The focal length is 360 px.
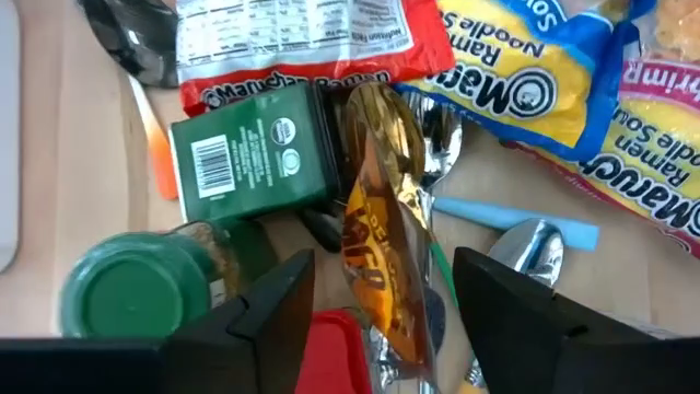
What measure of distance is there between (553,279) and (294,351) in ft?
0.530

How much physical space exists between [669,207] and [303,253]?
18.6cm

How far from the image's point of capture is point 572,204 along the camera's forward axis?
20.5 cm

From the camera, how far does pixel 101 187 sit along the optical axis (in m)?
0.212

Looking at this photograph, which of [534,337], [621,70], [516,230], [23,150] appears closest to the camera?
[534,337]

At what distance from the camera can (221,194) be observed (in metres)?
0.175

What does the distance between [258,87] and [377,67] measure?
0.200ft

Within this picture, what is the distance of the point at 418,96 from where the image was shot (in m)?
0.182

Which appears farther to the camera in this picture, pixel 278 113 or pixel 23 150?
pixel 23 150

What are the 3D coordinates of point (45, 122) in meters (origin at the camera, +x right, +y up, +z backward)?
(-0.189, 0.048, -0.216)

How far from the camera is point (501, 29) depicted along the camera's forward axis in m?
0.158

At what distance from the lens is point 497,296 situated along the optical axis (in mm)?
79

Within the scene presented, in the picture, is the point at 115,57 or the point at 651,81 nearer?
the point at 651,81

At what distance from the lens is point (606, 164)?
17.5 cm

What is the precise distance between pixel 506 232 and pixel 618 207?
2.30 inches

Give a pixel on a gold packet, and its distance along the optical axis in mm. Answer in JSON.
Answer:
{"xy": [382, 229], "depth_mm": 153}

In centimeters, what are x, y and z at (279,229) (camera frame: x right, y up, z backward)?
(-4.3, -1.7, -20.8)

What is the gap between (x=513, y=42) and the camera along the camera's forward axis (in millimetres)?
156
